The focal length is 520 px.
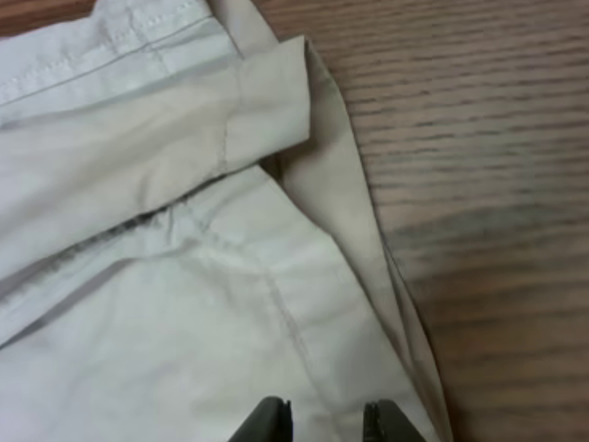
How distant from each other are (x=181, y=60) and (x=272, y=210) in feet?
0.217

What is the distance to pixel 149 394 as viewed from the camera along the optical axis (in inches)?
8.14

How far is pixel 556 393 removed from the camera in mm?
163

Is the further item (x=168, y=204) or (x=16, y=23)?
(x=16, y=23)

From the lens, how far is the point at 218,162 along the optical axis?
0.193 meters

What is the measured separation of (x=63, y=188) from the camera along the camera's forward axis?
8.38 inches

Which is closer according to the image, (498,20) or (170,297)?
(498,20)

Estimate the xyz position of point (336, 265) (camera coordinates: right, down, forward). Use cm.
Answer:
(1.5, 1.5, 18.0)

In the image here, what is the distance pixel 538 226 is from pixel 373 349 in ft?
0.225

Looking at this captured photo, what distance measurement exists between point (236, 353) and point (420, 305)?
7.1cm

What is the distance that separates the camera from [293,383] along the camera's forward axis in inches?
7.31

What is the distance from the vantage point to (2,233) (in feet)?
0.717

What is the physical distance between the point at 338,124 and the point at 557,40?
0.077 metres

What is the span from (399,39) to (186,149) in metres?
0.087

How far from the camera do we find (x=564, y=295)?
0.536 ft

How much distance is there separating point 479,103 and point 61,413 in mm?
203

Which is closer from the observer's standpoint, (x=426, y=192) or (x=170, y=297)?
(x=426, y=192)

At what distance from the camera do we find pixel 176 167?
0.197 metres

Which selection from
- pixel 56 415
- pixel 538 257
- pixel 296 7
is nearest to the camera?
pixel 538 257

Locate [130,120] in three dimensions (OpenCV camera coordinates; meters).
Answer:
(-0.063, -0.039, 0.207)

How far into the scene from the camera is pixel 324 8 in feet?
0.623

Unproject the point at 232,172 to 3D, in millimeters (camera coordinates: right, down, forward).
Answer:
(-22, -18, 194)

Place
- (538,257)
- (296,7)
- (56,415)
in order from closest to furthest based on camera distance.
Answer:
(538,257) → (296,7) → (56,415)
